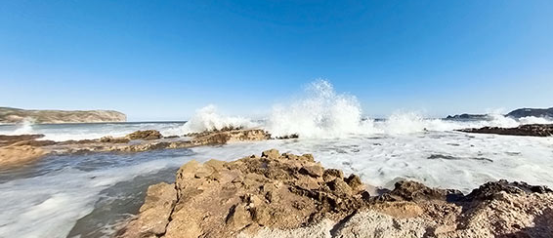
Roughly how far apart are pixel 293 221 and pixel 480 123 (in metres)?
30.5

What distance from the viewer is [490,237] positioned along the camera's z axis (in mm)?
2105

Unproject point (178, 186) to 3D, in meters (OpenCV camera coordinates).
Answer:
(-1.53, 1.08, 3.88)

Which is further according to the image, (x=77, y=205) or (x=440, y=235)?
(x=77, y=205)

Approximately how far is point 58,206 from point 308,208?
13.7ft

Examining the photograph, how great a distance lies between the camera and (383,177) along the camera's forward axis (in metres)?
5.38

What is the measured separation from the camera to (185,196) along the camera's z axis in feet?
11.6

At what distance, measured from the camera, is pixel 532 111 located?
61831 mm

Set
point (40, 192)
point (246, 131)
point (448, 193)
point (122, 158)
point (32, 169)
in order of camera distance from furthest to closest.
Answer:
1. point (246, 131)
2. point (122, 158)
3. point (32, 169)
4. point (40, 192)
5. point (448, 193)

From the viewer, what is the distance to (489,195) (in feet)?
9.11

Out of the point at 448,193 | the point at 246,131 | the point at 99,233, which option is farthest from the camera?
the point at 246,131

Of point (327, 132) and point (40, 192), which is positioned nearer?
point (40, 192)

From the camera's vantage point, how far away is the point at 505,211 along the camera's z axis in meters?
2.35

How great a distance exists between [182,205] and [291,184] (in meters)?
1.63

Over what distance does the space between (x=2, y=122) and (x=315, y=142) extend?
80.1 meters

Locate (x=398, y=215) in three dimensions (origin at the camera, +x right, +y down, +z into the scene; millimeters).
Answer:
(1373, 1083, 2624)

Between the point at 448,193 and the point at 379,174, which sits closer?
the point at 448,193

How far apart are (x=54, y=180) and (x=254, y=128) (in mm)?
12752

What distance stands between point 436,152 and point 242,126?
14238 millimetres

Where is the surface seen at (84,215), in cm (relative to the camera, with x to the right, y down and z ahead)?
(-283, 143, 373)

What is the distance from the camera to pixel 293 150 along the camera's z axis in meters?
9.90

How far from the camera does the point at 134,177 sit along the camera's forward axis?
20.0ft

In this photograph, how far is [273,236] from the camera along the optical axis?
2435 millimetres
